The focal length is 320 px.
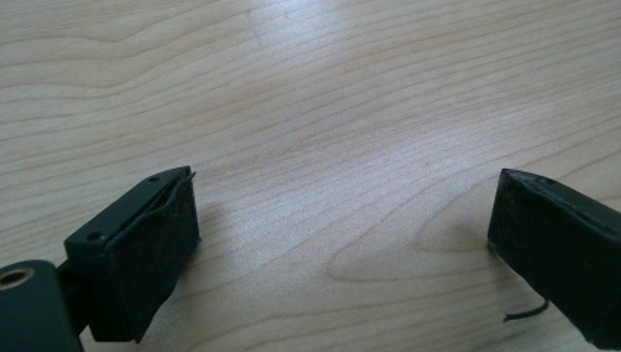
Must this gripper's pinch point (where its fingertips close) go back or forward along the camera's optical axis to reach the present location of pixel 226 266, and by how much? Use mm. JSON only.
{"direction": "back", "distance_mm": 19}

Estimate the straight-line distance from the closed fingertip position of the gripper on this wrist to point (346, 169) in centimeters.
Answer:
1.1

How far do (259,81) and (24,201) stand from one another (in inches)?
3.50

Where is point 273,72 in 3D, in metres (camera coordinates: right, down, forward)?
(-0.015, -0.041, 0.126)

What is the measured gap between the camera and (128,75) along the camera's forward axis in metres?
0.12

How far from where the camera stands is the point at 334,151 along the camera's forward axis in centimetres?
11.1

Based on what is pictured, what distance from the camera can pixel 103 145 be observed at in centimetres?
11.2

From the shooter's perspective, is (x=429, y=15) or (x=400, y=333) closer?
(x=400, y=333)

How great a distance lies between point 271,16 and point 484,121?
3.86 inches

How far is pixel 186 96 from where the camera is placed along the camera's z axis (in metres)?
0.12

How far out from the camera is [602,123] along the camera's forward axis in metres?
0.12

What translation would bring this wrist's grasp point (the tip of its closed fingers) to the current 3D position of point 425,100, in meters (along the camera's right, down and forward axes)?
(0.034, -0.036, 0.007)

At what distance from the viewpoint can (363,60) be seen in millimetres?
129

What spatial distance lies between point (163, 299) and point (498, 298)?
9.0cm

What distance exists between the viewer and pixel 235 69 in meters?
0.13

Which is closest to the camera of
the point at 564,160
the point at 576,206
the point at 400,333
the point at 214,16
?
the point at 576,206

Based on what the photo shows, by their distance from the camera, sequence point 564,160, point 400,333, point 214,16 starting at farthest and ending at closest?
point 214,16 → point 564,160 → point 400,333

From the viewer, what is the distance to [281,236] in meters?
0.10

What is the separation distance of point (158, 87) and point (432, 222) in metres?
0.11

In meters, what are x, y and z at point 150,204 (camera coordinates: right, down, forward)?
(-0.035, 0.006, 0.070)

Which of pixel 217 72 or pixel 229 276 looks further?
pixel 217 72

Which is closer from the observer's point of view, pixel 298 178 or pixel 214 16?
pixel 298 178

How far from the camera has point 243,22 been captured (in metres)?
0.14

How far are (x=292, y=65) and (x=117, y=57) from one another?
0.07 metres

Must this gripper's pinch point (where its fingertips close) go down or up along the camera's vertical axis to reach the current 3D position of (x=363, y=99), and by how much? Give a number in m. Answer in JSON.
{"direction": "up", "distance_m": 0.037}

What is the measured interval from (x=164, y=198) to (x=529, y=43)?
0.15 metres

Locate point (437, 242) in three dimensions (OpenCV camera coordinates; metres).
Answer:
(0.039, 0.020, 0.098)
